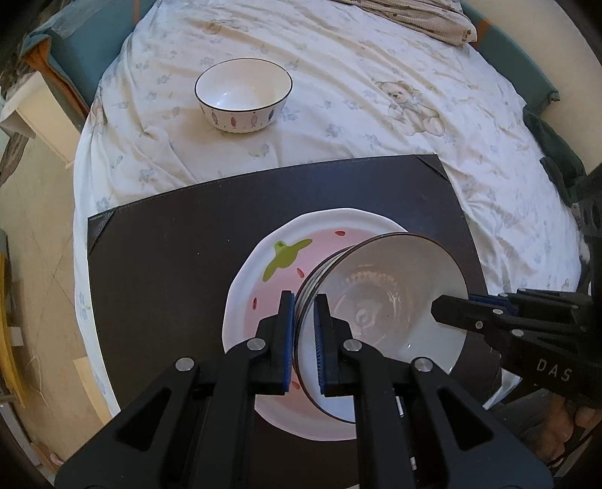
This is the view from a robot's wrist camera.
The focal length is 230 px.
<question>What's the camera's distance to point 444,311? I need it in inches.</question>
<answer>The camera is 4.8 inches from point 444,311.</answer>
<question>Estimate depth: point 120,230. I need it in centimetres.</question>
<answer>It's about 18.9 centimetres away.</answer>
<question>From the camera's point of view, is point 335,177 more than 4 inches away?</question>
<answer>yes</answer>
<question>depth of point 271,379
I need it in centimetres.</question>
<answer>The camera is 6.6 centimetres from point 271,379.</answer>
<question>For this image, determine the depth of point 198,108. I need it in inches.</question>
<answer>Close to 9.5 inches.</answer>
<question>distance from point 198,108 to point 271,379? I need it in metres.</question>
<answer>I'd say 0.306 metres.</answer>
